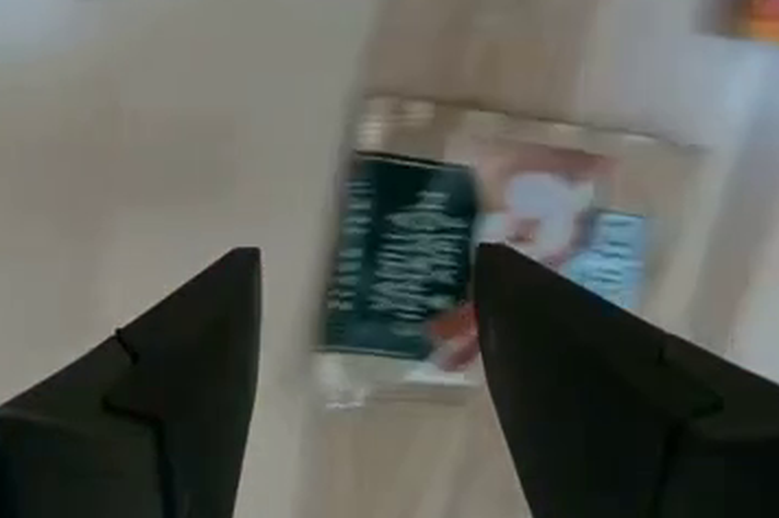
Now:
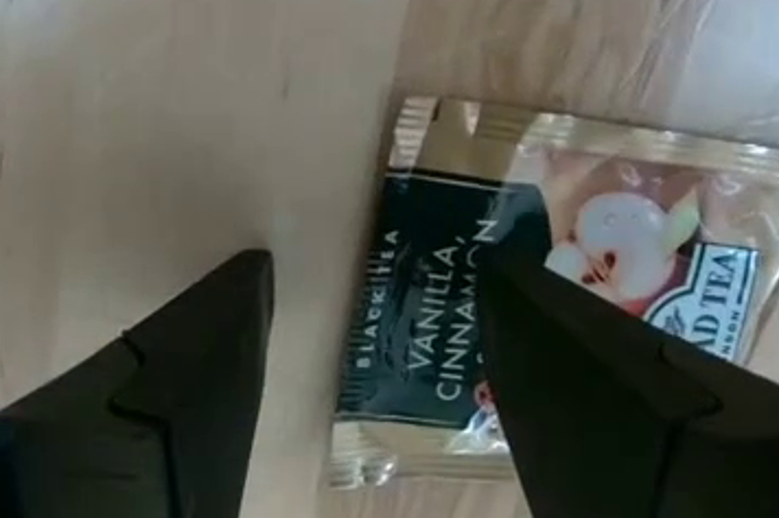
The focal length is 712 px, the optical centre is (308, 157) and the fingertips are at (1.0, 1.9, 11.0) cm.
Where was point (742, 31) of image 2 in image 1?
[624, 47]
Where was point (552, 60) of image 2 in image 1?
[482, 69]
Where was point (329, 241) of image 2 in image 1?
[312, 209]
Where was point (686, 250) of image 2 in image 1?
[589, 217]
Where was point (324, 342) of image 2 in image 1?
[311, 288]
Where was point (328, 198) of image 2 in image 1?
[311, 176]
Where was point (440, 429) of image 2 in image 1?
[405, 360]
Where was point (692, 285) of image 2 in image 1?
[597, 245]
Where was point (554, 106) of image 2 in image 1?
[487, 104]
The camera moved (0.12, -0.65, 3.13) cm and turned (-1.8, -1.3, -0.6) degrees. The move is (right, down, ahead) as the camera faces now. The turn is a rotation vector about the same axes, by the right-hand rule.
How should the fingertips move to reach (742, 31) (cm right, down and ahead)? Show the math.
In image 1: (624, 47)
Lens distortion: small
With the camera's turn undone = (624, 47) rotated by (1.8, 1.3, 0.6) degrees = (647, 26)
Shift in x = 647 - 742 = -95 px
Pixels from centre = 647 - 308 = 339 px
Depth = (focal length × move right - pixels from centre × move ahead) / shift = (712 × 0.12 - 339 × 3.13) / (-95) = (85.44 - 1061.07) / (-95) = -975.63 / (-95) = 10.3 cm
Right of the camera = (x - centre x) × depth / focal length = (742 - 308) × 10.3 / 712 = 6.3 cm
Down from the camera = (y - centre y) × depth / focal length = (31 - 157) × 10.3 / 712 = -1.8 cm
From the fingertips = (right, down, depth) - fingertips = (6.3, -1.8, 10.3) - (1.0, 1.9, 11.0) = (5.3, -3.7, -0.7) cm
Between the fingers? no
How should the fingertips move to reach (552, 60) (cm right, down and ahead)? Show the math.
In image 1: (482, 69)
Lens distortion: small
With the camera's turn undone = (482, 69) rotated by (1.8, 1.3, 0.6) degrees = (501, 48)
Shift in x = 501 - 552 = -51 px
Pixels from centre = 501 - 308 = 193 px
Depth = (focal length × move right - pixels from centre × move ahead) / shift = (712 × 0.12 - 193 × 3.13) / (-51) = (85.44 - 604.09) / (-51) = -518.65 / (-51) = 10.2 cm
Right of the camera = (x - centre x) × depth / focal length = (552 - 308) × 10.2 / 712 = 3.5 cm
Down from the camera = (y - centre y) × depth / focal length = (60 - 157) × 10.2 / 712 = -1.4 cm
From the fingertips = (right, down, depth) - fingertips = (3.5, -1.4, 10.2) - (1.0, 1.9, 11.0) = (2.5, -3.3, -0.8) cm
Between the fingers? no
